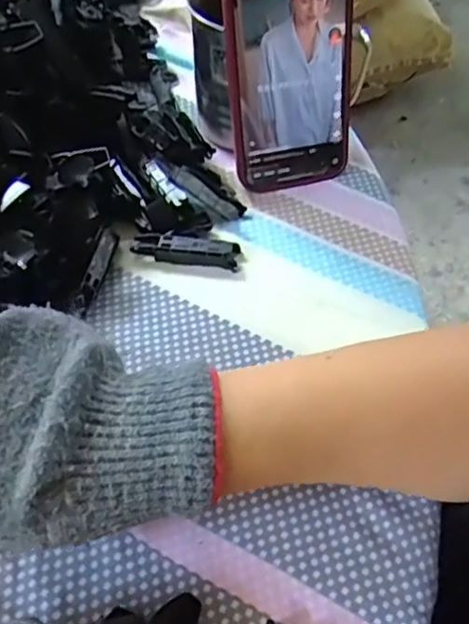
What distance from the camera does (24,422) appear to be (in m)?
0.228

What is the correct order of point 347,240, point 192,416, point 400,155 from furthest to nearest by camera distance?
point 400,155
point 347,240
point 192,416

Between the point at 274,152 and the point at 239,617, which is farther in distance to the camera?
the point at 274,152

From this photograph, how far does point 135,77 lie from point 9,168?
191 millimetres

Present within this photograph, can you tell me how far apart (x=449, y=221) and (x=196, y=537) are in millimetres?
1472

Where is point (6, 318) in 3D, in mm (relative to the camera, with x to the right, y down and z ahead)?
(-89, 3, 249)

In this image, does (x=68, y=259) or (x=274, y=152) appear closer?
(x=68, y=259)

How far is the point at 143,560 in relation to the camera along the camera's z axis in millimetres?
269

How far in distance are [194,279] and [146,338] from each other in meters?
0.050

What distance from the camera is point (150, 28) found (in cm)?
55.6

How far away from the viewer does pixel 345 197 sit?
0.413 m

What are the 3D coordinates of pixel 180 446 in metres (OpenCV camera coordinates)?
(-0.020, 0.049, 0.229)

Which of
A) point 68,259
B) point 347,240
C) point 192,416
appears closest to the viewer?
point 192,416

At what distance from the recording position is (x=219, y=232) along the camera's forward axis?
0.393m

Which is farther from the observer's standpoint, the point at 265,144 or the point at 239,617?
the point at 265,144

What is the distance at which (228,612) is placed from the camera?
25.4cm

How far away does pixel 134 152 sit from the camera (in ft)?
1.409

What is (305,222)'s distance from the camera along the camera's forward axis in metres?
0.397

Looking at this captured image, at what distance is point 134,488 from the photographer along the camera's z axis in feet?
0.748

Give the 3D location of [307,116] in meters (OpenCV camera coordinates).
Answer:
(0.047, -0.124, 0.400)

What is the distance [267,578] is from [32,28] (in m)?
0.357

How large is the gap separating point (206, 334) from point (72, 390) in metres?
0.122

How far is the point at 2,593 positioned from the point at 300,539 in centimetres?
12.7
